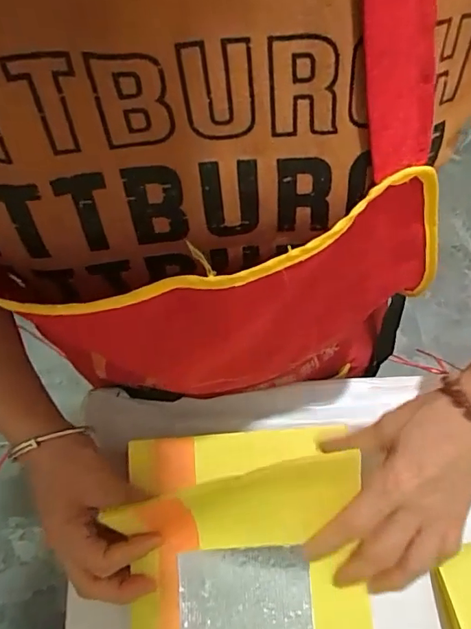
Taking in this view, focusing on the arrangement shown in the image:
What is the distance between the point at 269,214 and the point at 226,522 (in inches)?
9.16

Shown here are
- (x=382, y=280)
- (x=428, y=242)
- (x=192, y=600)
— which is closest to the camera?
(x=428, y=242)

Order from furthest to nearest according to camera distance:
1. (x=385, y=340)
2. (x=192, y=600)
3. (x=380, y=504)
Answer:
(x=385, y=340) → (x=192, y=600) → (x=380, y=504)

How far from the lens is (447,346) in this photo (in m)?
1.375

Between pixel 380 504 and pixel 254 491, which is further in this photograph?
pixel 254 491

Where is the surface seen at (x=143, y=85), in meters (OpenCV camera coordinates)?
(-0.027, -0.069, 0.157)

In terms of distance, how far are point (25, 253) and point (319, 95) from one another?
0.123 meters

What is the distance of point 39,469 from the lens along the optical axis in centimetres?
34.5

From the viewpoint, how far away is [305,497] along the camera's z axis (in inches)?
12.87

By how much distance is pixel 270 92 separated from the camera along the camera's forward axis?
0.533ft

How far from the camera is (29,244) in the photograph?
194mm

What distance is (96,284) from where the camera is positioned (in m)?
0.218

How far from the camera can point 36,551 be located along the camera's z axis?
1256 millimetres

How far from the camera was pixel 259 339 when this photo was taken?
0.258 meters

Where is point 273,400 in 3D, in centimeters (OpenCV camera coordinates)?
(3.5, 7.5, 43.3)

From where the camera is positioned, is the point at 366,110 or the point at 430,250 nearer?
the point at 366,110

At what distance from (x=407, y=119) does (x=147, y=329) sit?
0.434 ft

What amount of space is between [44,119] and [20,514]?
1.375 meters

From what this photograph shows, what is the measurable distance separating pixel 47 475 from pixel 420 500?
24.2cm

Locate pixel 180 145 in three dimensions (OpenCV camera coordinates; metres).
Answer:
(-0.018, -0.057, 0.173)

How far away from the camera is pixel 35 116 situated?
162 millimetres

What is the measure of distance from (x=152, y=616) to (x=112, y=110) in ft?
1.029

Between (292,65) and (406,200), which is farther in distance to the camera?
(406,200)
